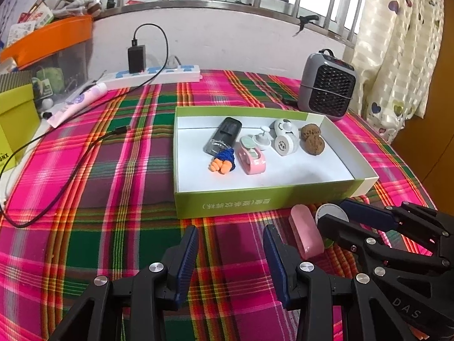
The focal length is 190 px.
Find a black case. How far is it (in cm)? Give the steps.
Position in the image: (223, 135)
Endpoints: (214, 131), (234, 144)
Size in pixels = √((234 − 214)² + (144 − 131)²) = 24 px
Actual size ≈ 2.8 cm
Depth = focal length × actual size ÷ size in pixels = 190 × 2.8 ÷ 24 = 22.2 cm
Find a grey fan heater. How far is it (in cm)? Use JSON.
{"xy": [326, 88], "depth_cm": 30.1}
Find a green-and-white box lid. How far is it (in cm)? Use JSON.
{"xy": [262, 201], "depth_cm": 16.5}
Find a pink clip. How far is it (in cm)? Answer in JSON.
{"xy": [252, 156], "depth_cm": 20.7}
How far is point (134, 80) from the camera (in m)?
0.351
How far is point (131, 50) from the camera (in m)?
0.316
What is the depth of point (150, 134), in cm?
24.0
